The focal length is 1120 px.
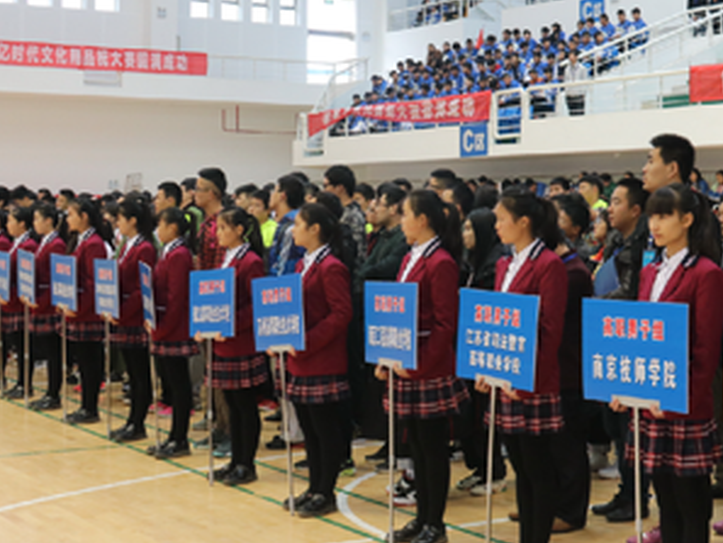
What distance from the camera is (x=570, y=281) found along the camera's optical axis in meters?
5.70

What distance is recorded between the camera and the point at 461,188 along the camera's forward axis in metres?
7.65

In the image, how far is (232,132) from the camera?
93.7 feet

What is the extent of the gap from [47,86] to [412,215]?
2083 cm

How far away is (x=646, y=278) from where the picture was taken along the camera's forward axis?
4749 mm

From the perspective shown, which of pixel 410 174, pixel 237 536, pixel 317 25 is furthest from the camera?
pixel 317 25

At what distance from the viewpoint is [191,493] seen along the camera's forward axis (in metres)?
6.92

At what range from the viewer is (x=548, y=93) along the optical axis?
61.7 feet

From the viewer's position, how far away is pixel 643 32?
64.8 ft

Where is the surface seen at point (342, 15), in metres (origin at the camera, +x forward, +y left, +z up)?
(29.29, 0.52, 6.77)

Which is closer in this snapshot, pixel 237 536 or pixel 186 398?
pixel 237 536

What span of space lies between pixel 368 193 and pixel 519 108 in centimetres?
1098

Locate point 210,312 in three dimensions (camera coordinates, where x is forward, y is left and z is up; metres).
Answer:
(6.71, 0.89, -0.24)

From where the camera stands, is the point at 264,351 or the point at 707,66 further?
the point at 707,66

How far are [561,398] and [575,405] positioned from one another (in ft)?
1.85

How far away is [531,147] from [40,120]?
13.0 meters

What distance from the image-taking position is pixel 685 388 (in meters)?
4.21

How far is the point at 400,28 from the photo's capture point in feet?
96.3

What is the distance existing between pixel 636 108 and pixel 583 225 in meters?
11.3

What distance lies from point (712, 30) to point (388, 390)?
14736 millimetres

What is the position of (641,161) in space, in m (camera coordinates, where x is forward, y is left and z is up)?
(19.27, -4.92, 1.92)

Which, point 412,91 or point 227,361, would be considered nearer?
point 227,361

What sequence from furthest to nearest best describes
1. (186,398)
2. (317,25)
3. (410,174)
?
1. (317,25)
2. (410,174)
3. (186,398)
